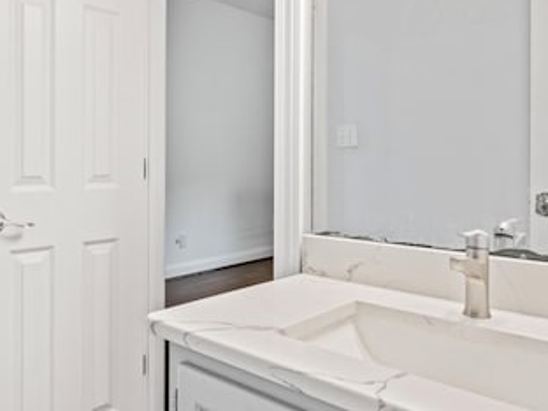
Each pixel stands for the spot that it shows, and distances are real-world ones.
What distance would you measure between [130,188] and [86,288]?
39 cm

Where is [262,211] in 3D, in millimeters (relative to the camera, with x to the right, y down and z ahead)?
(-154, 54, 5702)

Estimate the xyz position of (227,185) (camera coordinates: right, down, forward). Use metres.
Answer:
(-0.49, -0.21, 5.27)

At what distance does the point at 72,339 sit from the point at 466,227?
1255mm

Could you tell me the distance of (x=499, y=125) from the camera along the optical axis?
1.23m

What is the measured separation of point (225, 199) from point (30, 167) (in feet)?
12.2

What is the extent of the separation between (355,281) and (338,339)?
27 cm

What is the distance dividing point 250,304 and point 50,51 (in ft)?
3.51

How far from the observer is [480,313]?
43.0 inches

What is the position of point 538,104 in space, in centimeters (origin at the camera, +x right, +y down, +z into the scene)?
(53, -21, 118)

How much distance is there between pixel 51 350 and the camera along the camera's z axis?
167 centimetres

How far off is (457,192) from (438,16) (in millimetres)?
415

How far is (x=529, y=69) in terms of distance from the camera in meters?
1.18

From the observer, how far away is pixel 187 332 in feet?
3.02

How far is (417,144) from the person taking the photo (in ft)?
4.43

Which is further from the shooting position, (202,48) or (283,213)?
(202,48)

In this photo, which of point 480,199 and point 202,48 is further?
point 202,48

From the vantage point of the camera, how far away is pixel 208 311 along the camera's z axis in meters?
1.02

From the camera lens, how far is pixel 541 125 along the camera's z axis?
3.85 ft

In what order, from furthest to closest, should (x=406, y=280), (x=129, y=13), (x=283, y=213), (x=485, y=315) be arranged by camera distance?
(x=129, y=13) → (x=283, y=213) → (x=406, y=280) → (x=485, y=315)

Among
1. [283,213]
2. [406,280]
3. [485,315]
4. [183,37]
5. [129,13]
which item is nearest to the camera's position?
[485,315]

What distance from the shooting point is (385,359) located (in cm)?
113

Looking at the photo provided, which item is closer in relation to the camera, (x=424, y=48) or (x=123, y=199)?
(x=424, y=48)
